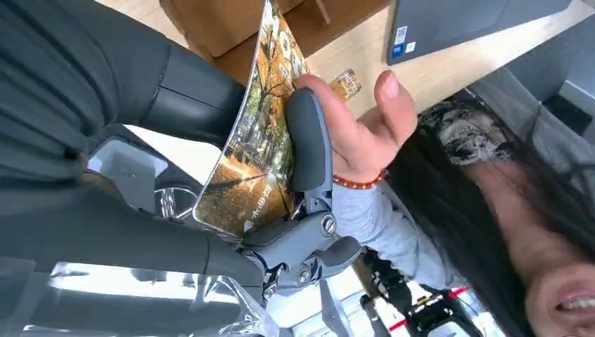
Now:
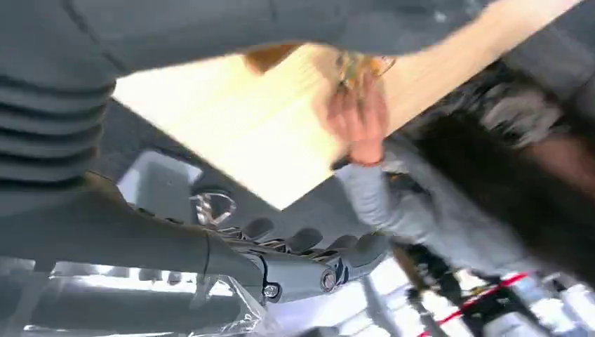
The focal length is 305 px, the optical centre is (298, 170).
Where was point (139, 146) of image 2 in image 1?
[105, 135]
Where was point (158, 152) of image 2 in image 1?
[124, 142]
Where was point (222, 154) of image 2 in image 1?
[189, 160]
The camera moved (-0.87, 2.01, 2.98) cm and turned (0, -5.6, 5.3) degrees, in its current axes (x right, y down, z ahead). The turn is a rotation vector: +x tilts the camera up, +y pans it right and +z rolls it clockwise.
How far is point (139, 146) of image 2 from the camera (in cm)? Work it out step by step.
In image 1: (105, 135)
Lens distortion: small
With the camera's turn undone = (105, 135) rotated by (0, 5.6, -5.3) degrees = (142, 153)
Shift in y = 153 - 146 = 7 px, too small to triangulate
Depth ≈ 121.8 cm
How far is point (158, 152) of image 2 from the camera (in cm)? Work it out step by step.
In image 1: (124, 142)
Lens distortion: small
With the camera's turn undone = (124, 142) rotated by (0, 5.6, -5.3) degrees = (160, 157)
Shift in y = 157 - 152 = 5 px, too small to triangulate
Depth ≈ 125.1 cm
